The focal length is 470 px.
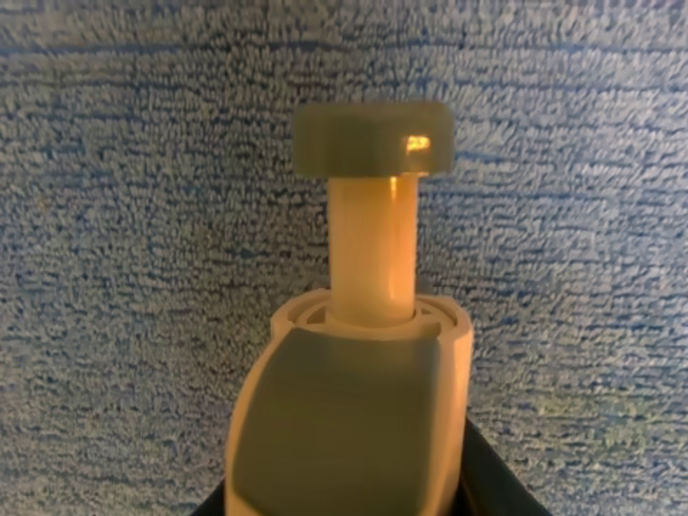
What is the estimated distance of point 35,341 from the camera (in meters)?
0.12

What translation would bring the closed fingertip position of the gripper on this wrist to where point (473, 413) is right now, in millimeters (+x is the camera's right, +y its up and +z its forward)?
(29, -2, 16)

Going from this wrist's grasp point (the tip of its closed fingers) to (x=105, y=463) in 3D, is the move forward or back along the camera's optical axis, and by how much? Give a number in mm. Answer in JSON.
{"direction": "forward", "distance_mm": 31}

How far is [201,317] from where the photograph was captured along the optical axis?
0.375ft

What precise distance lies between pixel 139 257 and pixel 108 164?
0.074ft

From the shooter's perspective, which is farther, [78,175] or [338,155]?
[78,175]

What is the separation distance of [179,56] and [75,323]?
7.0 centimetres

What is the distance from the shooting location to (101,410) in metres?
0.12

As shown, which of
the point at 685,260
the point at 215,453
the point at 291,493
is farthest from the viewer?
the point at 215,453

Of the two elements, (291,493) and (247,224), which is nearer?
(291,493)

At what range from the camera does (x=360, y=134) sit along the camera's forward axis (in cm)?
6.7

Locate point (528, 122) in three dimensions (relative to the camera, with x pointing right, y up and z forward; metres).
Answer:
(0.039, 0.028, 0.096)

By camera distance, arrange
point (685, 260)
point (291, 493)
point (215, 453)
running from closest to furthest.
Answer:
1. point (291, 493)
2. point (685, 260)
3. point (215, 453)

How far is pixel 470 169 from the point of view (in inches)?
3.92

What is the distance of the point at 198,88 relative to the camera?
10.1cm

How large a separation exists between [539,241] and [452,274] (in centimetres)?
2.0

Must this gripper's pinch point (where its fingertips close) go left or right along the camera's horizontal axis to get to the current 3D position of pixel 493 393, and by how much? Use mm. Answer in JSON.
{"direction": "right", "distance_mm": 34}

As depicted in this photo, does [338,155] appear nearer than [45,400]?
Yes

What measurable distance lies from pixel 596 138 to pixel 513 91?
20 millimetres

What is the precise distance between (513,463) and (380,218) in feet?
0.27

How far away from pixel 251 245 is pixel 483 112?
5.9cm

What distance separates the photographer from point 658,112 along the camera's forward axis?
93 mm

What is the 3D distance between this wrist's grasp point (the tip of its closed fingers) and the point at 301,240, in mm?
43

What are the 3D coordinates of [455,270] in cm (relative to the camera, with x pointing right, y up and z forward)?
(2.5, -0.3, 10.5)

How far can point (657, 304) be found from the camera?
102 mm

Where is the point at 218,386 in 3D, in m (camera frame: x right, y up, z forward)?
(-0.032, -0.033, 0.118)

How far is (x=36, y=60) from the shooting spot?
103 mm
